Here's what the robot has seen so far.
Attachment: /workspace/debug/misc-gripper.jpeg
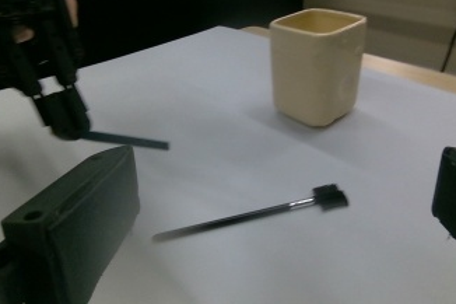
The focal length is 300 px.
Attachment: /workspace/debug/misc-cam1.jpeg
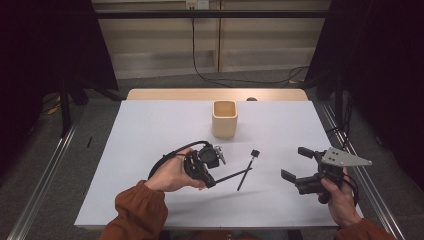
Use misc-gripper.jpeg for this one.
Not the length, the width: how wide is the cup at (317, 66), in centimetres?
about 9.6 cm
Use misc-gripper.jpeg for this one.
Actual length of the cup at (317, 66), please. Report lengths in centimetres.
about 14.0 cm
